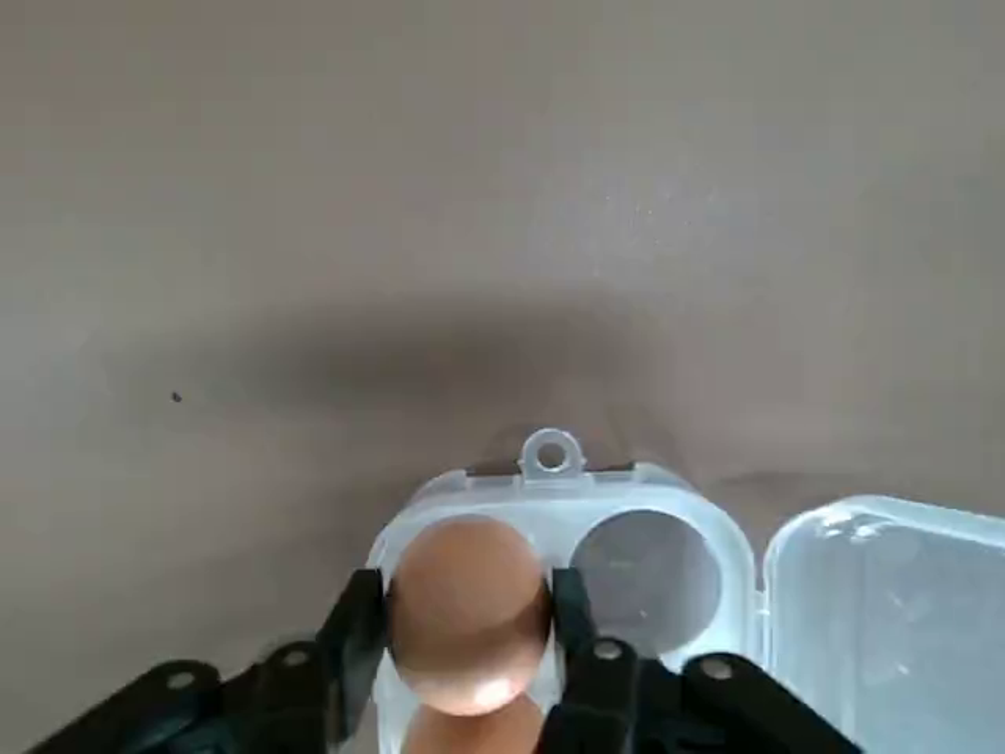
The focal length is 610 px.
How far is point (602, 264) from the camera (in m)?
0.175
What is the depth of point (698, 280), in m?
0.174
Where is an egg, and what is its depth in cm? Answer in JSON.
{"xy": [468, 603], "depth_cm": 13.1}
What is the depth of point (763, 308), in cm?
17.4
